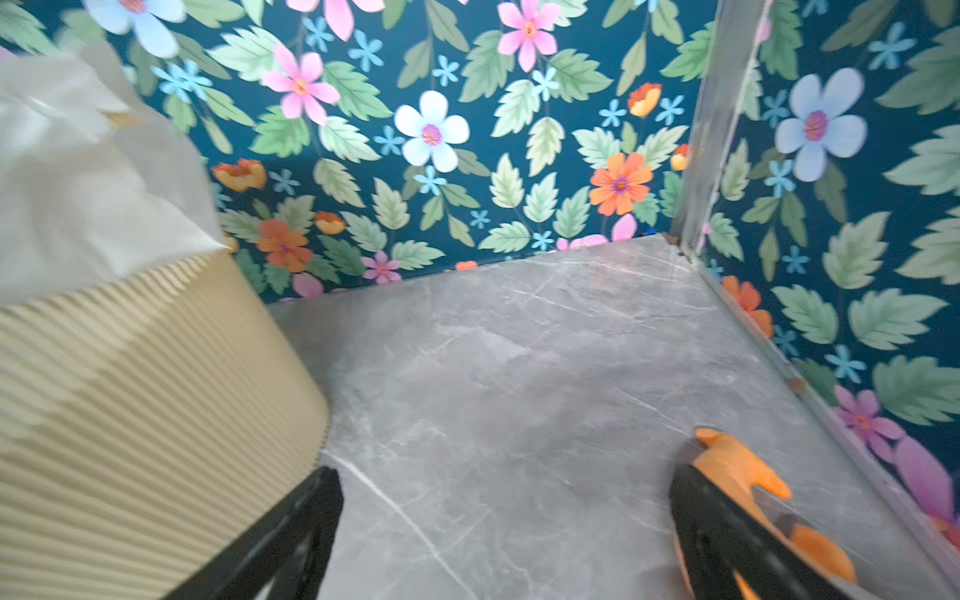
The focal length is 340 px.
[request] In which lateral direction, left or right, does the liner-fitted cream ribbed bin at [165, 415] sit relative to the gripper? Answer in a sentence.
[reply] Aligning the TCP with the liner-fitted cream ribbed bin at [165, 415] requires a shift to the left.
